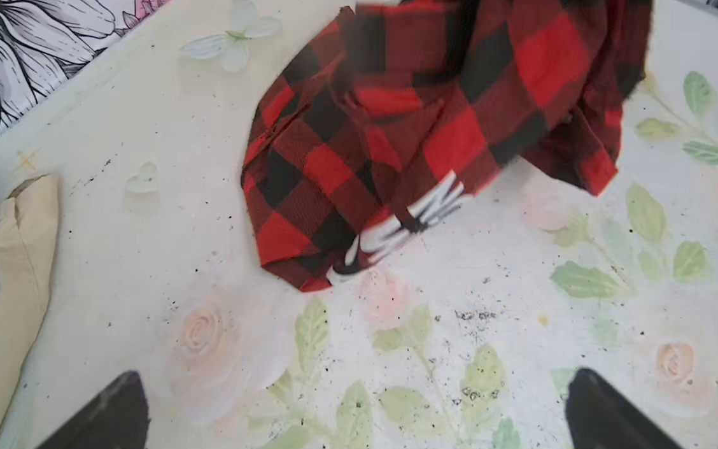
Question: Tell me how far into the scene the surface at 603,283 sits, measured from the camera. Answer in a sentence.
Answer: By my estimate, the surface at 603,283 is 0.361 meters from the camera.

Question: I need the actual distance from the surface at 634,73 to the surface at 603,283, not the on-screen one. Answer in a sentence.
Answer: The 3D distance between the surface at 634,73 and the surface at 603,283 comes to 0.172 meters.

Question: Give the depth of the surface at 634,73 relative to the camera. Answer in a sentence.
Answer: The z-distance from the camera to the surface at 634,73 is 0.252 meters.

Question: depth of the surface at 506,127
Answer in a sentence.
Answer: The distance from the camera to the surface at 506,127 is 0.240 meters.

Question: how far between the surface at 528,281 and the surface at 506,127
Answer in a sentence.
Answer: The estimated distance from the surface at 506,127 to the surface at 528,281 is 0.167 meters.

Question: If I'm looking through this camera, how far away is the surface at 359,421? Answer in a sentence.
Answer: The estimated depth of the surface at 359,421 from the camera is 0.344 meters.

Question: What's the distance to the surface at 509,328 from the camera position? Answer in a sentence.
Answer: The z-distance from the camera to the surface at 509,328 is 0.356 meters.

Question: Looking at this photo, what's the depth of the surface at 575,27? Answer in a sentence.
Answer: The camera sees the surface at 575,27 at a depth of 0.223 meters.

